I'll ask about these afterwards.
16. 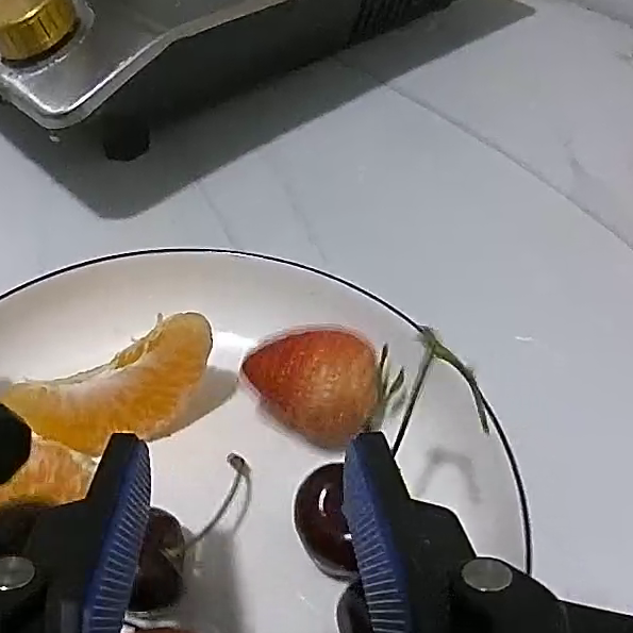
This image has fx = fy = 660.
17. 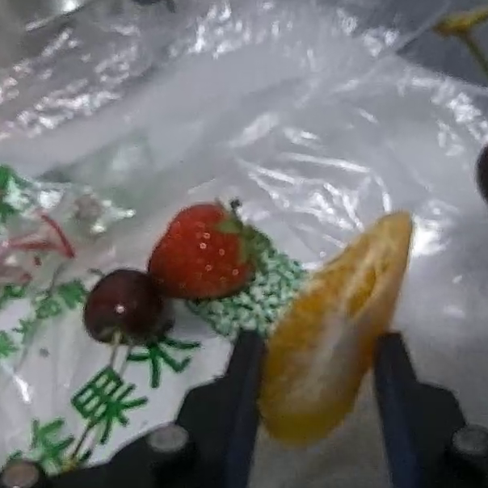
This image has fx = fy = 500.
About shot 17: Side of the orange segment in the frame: right.
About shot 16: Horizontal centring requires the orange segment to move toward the right.
